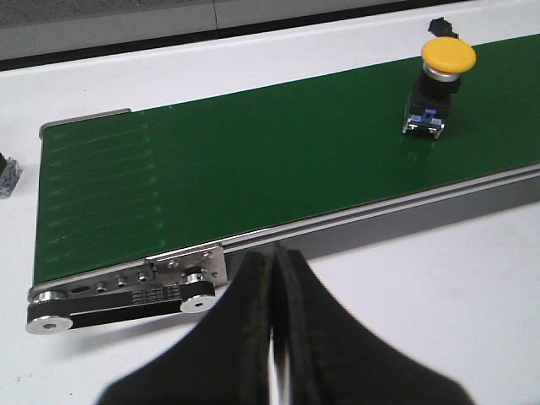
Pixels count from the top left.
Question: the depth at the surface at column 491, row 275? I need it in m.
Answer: roughly 0.354 m

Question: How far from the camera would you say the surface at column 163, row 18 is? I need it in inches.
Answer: roughly 20.5 in

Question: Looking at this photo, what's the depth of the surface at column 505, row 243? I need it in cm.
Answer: roughly 37.1 cm

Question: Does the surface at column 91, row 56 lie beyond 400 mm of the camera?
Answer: yep

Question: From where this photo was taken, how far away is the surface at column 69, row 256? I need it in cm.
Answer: roughly 29.2 cm

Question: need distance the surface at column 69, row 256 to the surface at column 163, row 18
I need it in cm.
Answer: roughly 34.5 cm

